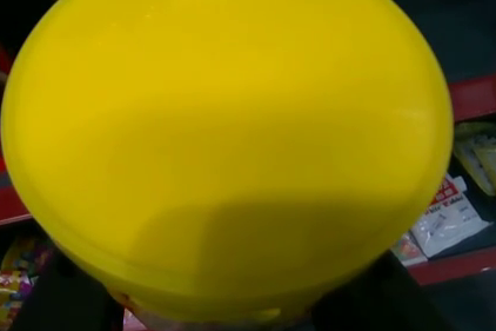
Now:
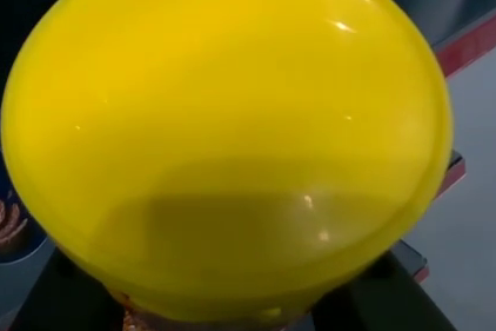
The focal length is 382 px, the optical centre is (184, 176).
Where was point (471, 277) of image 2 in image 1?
out of view
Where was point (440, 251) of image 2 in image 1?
out of view
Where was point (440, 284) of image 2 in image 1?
out of view
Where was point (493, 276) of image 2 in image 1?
out of view
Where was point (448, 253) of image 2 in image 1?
out of view
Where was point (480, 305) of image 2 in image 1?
out of view
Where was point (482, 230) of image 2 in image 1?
out of view
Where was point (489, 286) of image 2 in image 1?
out of view
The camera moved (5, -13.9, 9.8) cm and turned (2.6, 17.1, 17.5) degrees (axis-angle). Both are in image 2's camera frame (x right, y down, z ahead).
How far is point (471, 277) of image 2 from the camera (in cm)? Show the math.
Same point in image 1: out of view, so can't triangulate
Depth ~ 118.0 cm
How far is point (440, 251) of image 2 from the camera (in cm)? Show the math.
Same point in image 1: out of view, so can't triangulate
Depth ~ 123.2 cm
